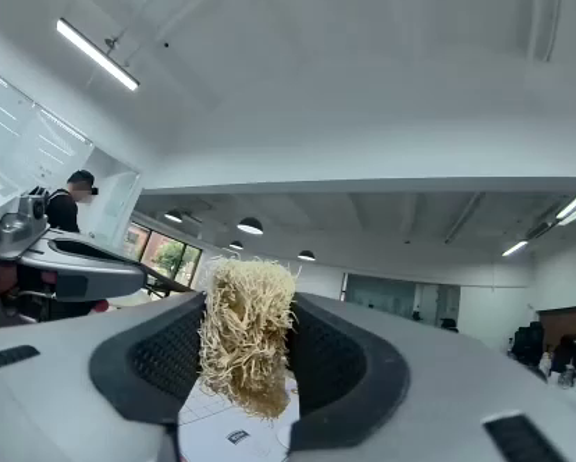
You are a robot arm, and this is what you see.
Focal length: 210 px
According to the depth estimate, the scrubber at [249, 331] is 0.09 m from the camera.
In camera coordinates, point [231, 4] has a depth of 1.36 m.
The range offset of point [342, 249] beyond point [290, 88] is 3.91 m.
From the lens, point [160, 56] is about 1.89 m away.
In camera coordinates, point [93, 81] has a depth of 1.82 m.
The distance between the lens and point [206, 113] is 2.90 m.
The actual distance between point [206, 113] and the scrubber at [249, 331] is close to 3.64 m.
